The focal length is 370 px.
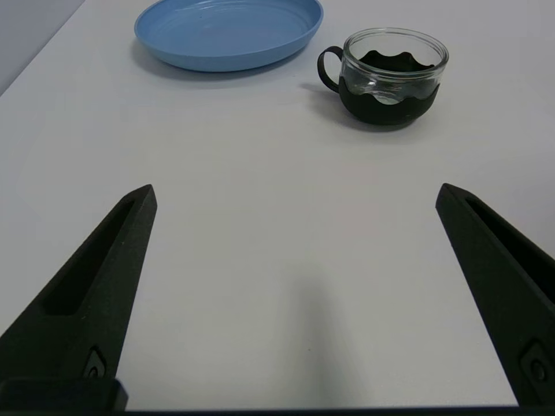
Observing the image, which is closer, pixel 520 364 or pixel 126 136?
pixel 520 364

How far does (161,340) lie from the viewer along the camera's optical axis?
18.3 centimetres

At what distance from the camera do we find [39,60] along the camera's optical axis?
41.5 centimetres

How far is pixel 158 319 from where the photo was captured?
19.2 cm

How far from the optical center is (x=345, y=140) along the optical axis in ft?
0.949

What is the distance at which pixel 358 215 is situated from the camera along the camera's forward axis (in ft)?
0.775

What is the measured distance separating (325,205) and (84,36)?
405 mm

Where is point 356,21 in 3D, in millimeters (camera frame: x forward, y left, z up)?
(450, -95, 225)

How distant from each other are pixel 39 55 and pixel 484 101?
0.474 metres

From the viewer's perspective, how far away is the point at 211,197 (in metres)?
0.252

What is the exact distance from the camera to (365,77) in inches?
10.48

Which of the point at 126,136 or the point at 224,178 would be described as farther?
the point at 126,136

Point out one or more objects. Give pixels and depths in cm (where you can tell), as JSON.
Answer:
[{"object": "glass cup", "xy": [388, 74]}, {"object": "blue plate", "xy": [228, 31], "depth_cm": 43.0}]

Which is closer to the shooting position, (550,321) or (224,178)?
(550,321)

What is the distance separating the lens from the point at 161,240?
0.748ft

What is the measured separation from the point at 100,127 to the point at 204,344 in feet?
0.735

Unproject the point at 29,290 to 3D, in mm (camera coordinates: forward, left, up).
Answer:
(206, 140, -47)

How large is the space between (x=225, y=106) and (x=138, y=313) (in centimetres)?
20.2
